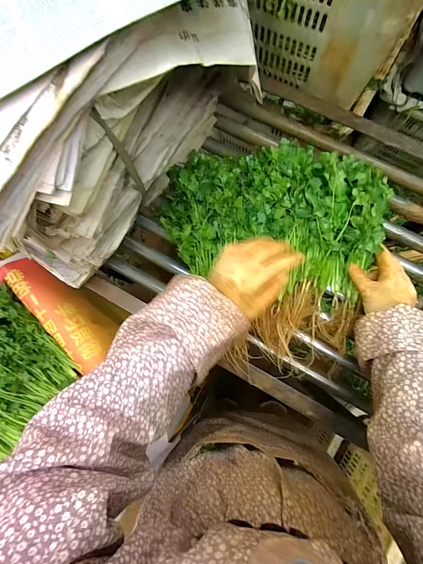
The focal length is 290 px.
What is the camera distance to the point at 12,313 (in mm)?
507

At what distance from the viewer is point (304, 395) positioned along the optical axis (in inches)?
18.09

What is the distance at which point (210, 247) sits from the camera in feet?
1.511

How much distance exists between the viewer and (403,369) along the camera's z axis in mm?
350

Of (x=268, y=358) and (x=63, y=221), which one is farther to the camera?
(x=268, y=358)

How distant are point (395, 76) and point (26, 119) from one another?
4.029 ft

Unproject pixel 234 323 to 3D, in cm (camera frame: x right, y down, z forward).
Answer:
(2.7, 5.0, 34.3)

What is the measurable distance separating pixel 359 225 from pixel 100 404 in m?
0.428

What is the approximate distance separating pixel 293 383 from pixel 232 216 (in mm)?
286

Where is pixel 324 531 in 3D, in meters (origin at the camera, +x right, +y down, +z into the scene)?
(0.134, 0.296, 0.344)

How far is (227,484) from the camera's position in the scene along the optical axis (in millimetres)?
367

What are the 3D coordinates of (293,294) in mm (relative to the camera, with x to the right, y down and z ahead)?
(133, 21, 466)

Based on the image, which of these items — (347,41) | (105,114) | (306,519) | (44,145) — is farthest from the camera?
(347,41)

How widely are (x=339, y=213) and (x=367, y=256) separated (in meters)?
0.085

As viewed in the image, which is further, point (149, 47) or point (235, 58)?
point (235, 58)

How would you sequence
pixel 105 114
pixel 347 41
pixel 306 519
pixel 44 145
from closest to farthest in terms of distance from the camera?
pixel 44 145 → pixel 105 114 → pixel 306 519 → pixel 347 41

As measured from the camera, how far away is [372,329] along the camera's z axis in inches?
15.29

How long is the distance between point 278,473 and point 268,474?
0.050 ft

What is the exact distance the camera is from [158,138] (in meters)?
0.434

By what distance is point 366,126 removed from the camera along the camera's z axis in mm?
511

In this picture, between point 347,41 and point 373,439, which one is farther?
point 347,41

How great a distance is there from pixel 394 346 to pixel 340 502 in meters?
0.250

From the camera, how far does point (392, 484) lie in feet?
1.053
